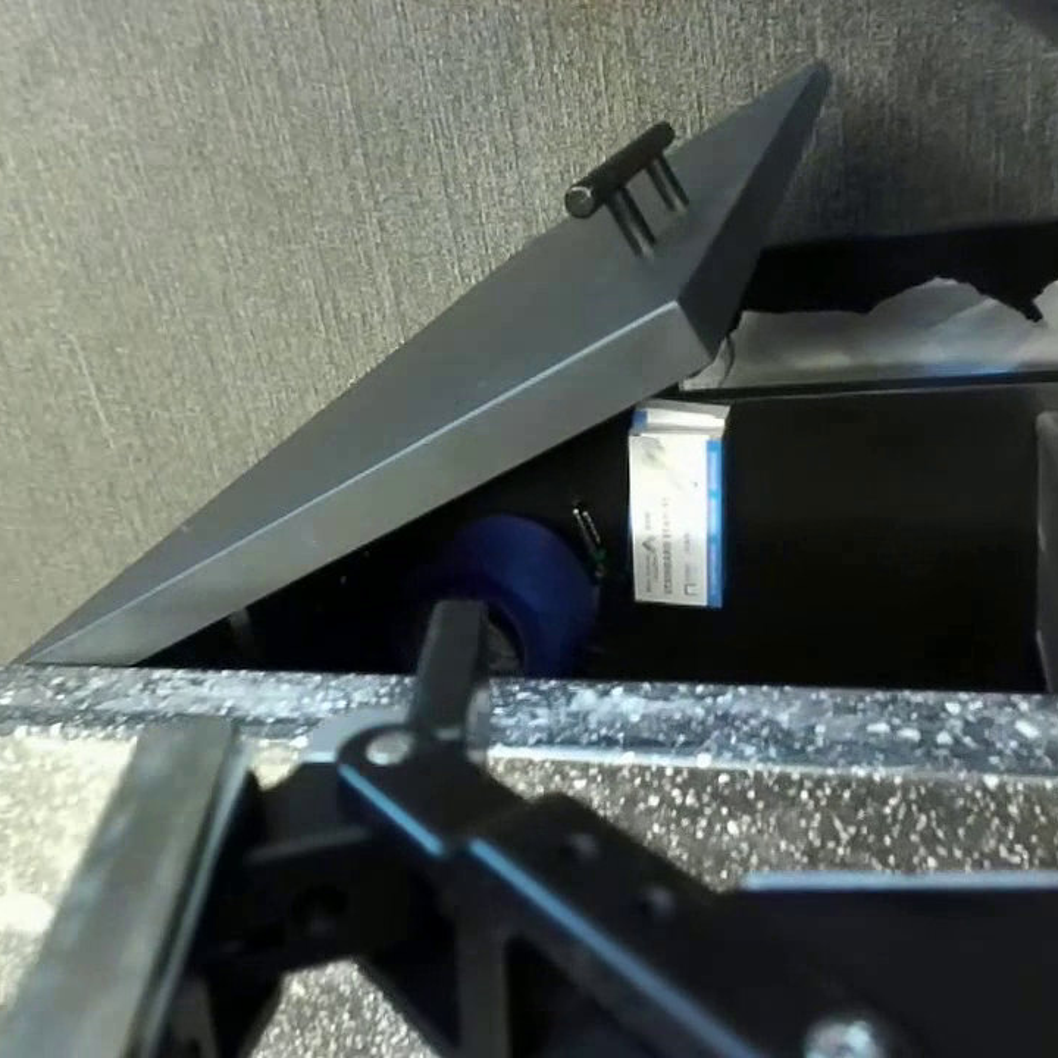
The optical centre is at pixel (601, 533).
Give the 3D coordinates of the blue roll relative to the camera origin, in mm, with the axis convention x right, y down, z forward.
(-31, 36, 663)
